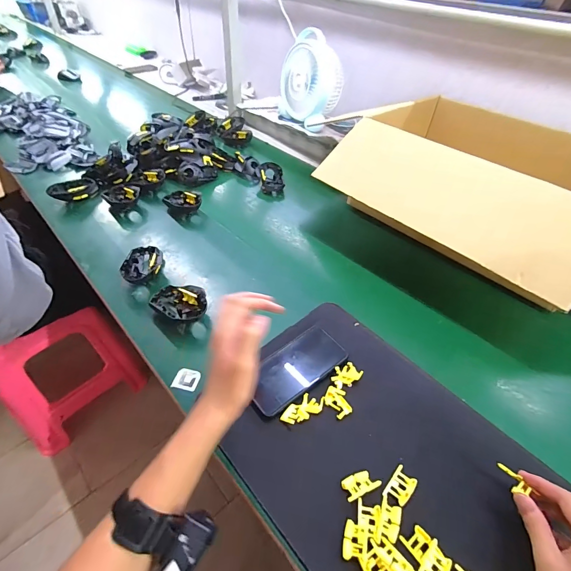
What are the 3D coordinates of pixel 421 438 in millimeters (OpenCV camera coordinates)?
(185, 207, 453)

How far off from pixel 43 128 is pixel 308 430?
1.311m

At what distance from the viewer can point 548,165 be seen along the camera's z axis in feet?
2.672

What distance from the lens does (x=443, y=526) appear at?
1.257ft

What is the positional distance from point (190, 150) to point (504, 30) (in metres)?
0.837

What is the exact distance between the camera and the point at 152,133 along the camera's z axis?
3.454 ft

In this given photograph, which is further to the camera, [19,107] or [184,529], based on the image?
[19,107]

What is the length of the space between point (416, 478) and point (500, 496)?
0.090m

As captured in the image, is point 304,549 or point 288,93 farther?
point 288,93

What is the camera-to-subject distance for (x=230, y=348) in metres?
0.363

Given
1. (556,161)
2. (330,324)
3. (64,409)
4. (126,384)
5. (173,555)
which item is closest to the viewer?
(173,555)

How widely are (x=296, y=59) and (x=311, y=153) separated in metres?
0.278

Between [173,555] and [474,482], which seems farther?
[474,482]

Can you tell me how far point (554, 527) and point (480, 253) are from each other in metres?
0.375

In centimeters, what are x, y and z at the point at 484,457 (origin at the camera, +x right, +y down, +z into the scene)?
(25.1, 21.7, 42.2)

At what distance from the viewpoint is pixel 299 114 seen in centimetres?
108.6

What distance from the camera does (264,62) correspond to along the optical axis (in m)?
1.473

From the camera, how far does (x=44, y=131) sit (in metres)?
1.110

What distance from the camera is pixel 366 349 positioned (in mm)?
540

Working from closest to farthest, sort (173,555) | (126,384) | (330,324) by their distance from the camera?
1. (173,555)
2. (330,324)
3. (126,384)

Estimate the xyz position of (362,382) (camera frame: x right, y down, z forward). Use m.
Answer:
(0.117, 0.148, 0.509)

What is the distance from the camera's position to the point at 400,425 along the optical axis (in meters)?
0.467

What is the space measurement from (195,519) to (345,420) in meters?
0.227
